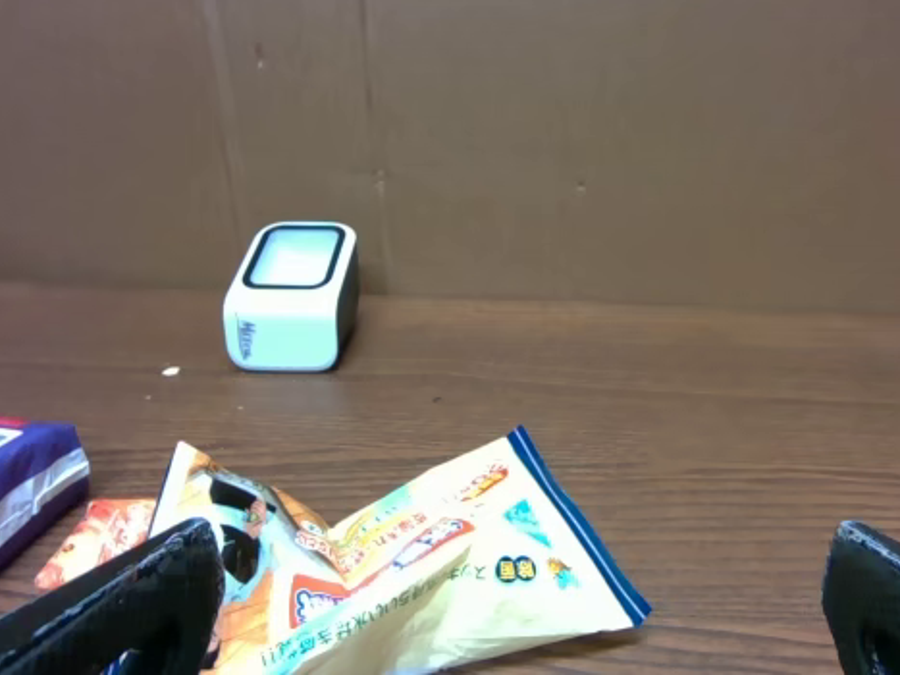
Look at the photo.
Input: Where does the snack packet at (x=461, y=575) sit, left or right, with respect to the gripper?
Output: left
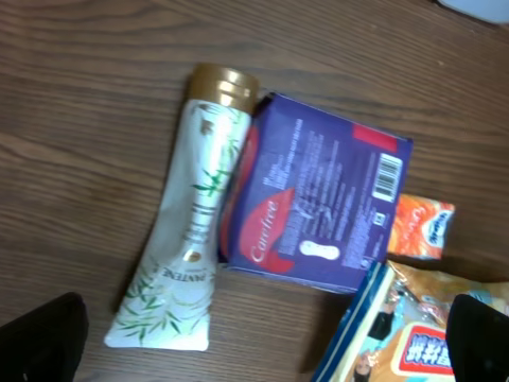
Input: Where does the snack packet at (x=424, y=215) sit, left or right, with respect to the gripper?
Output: right
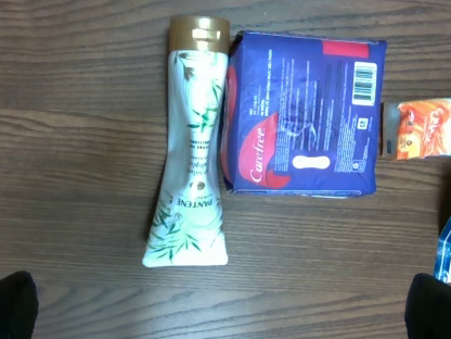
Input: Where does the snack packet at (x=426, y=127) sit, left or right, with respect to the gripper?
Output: right
